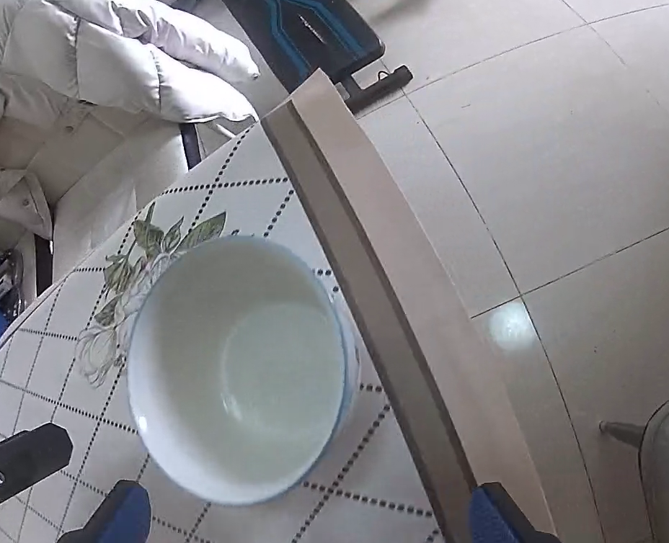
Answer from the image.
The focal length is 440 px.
[request] Can you estimate how far the spot at pixel (472,285) is from the spot at pixel (613,472)? I need it in mm.
[reply] About 483 millimeters, straight-line.
[request] Of the spot at pixel (613,472) and the spot at pixel (487,137), which sits deeper in the scene?
[reply] The spot at pixel (487,137) is more distant.
[request] Work out how far the spot at pixel (112,184) is from the camera's viewpoint. I need it in mm.
[reply] Around 785 millimeters.
[request] The spot at pixel (644,368) is how far from the camera? I need it in mm.
[reply] Depth: 713 millimeters.
[request] Measure the straight-line distance from the spot at pixel (451,121) to the spot at pixel (487,137). I need it in mm.
[reply] I'd say 97 millimeters.
[request] What depth does the camera see the spot at pixel (467,362) at? I need it in mm.
[reply] It's about 194 millimeters away.
